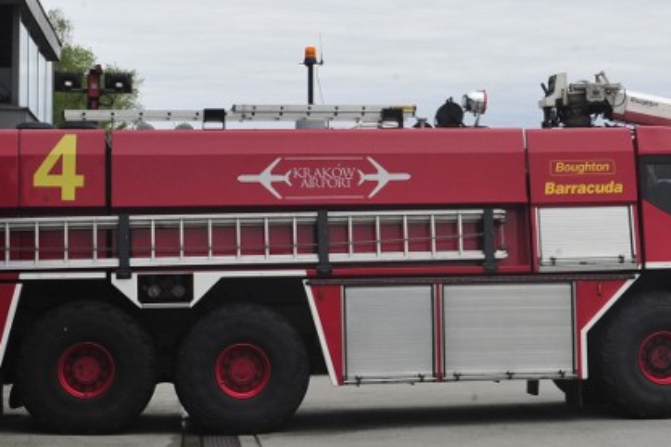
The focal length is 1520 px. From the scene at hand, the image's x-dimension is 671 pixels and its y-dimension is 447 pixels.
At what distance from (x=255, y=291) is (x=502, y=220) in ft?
8.25

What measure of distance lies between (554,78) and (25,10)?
1460 centimetres

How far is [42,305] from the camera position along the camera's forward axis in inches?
584

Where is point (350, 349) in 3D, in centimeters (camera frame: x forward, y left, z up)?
(1473, -15, -121)

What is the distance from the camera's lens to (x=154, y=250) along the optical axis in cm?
1461

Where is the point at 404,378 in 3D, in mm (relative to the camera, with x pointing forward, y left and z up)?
(14781, -665, -1494)

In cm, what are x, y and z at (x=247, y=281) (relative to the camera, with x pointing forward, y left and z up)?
(1482, 84, -56)

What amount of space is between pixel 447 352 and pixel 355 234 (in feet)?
4.75

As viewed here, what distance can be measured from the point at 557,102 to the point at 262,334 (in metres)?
4.17

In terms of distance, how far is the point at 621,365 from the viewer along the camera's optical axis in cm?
1487

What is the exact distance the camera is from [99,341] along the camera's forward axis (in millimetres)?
14448

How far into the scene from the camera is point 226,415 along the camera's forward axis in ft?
47.4

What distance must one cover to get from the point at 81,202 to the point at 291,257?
6.71 feet

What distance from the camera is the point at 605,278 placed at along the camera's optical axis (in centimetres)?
1501

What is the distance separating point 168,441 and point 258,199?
2.42m

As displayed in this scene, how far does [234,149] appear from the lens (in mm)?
14729

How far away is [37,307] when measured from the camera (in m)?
14.8

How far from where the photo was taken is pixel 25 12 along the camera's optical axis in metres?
28.5
